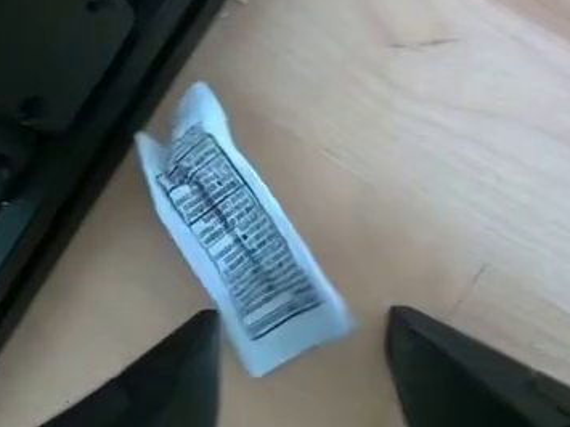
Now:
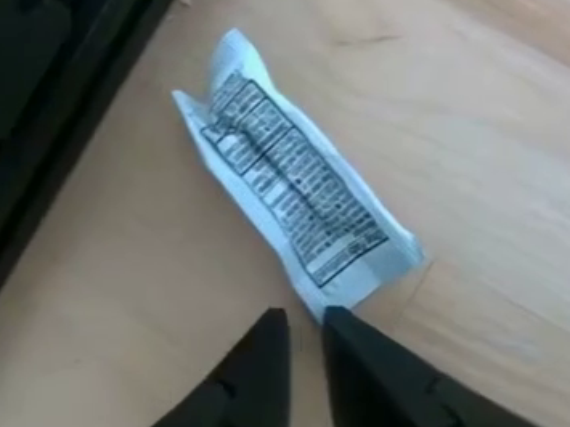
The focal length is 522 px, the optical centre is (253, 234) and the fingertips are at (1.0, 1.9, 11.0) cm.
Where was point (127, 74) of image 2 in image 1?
[179, 71]
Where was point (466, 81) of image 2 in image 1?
[526, 89]
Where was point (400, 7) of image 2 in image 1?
[458, 10]
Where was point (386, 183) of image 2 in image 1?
[440, 192]
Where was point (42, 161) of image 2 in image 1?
[94, 154]
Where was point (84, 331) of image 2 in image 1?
[125, 324]
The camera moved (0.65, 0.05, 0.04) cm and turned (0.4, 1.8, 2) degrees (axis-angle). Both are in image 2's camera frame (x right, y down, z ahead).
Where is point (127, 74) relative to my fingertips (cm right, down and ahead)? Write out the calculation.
In image 1: (179, 71)
Lens distortion: small
Without the rotation = (179, 71) rotated by (-0.4, -1.8, -2) degrees = (157, 77)
Disparity in x = 157 - 127 = 30 px
Pixels from centre = 157 - 253 = -96 px
Depth = (focal length * move right - pixels from centre * move ahead) / disparity = (522 * 0.65 - (-96) * 0.04) / 30 = (339.3 - (-3.84)) / 30 = 343.14 / 30 = 11.4 cm
Right of the camera = (x - centre x) * depth / focal length = (127 - 253) * 11.4 / 522 = -2.8 cm
Down from the camera = (y - centre y) * depth / focal length = (74 - 234) * 11.4 / 522 = -3.5 cm
From the fingertips = (right, down, depth) - fingertips = (-2.8, -3.5, 11.4) - (1.0, 1.9, 11.0) = (-3.8, -5.4, 0.4) cm
If I closed now, would that point be between the fingertips? no
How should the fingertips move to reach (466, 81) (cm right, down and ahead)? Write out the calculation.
In image 1: (526, 89)
Lens distortion: small
Without the rotation = (526, 89) rotated by (-0.4, -1.8, -2) degrees = (500, 86)
Disparity in x = 500 - 466 = 34 px
Pixels from centre = 500 - 253 = 247 px
Depth = (focal length * move right - pixels from centre * move ahead) / disparity = (522 * 0.65 - 247 * 0.04) / 34 = (339.3 - 9.88) / 34 = 329.42 / 34 = 9.7 cm
Right of the camera = (x - centre x) * depth / focal length = (466 - 253) * 9.7 / 522 = 4.0 cm
Down from the camera = (y - centre y) * depth / focal length = (81 - 234) * 9.7 / 522 = -2.8 cm
From the fingertips = (right, down, depth) - fingertips = (4.0, -2.8, 9.7) - (1.0, 1.9, 11.0) = (3.0, -4.7, -1.3) cm
If I closed now, would that point be between the fingertips? no
